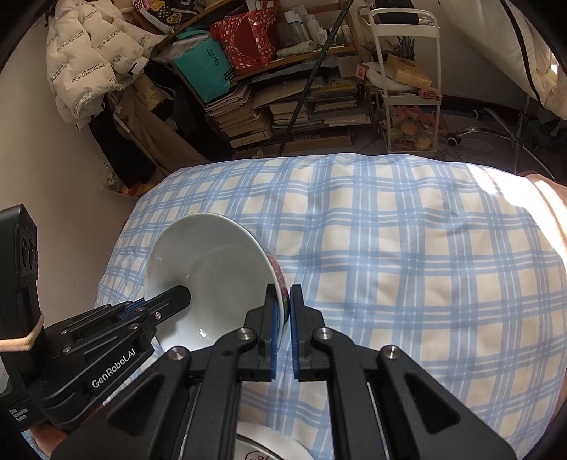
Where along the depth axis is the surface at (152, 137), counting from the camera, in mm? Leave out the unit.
809
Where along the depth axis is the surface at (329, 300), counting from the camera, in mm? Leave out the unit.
189
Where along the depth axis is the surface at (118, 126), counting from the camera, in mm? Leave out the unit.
659
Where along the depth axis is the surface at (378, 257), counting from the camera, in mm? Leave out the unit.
190
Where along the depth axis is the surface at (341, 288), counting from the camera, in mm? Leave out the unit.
188
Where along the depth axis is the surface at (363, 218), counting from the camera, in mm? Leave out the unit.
216
